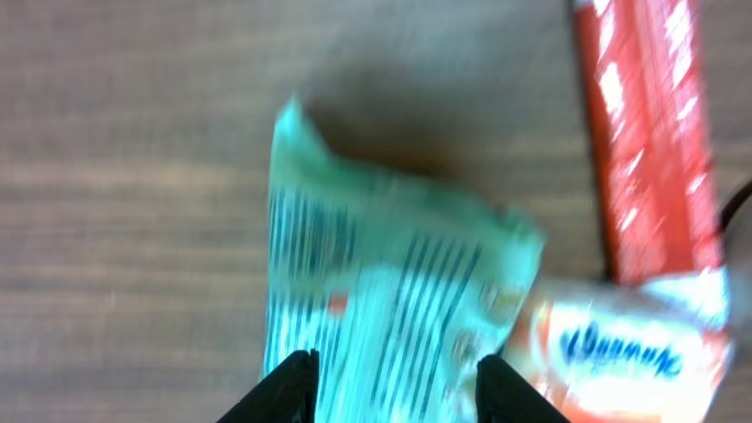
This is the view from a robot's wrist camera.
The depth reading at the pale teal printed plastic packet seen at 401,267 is 4 inches.
